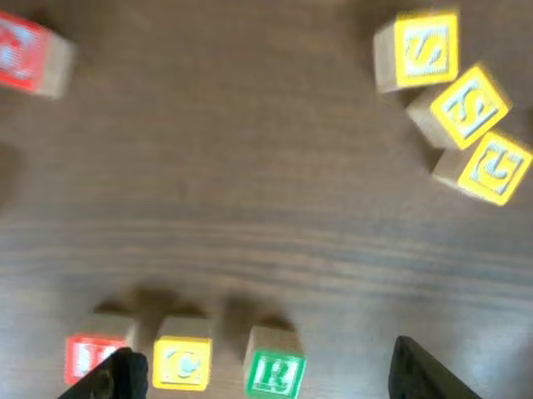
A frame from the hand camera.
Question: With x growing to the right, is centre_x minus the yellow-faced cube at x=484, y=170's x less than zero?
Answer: Yes

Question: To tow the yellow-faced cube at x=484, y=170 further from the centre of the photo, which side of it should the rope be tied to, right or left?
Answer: Right

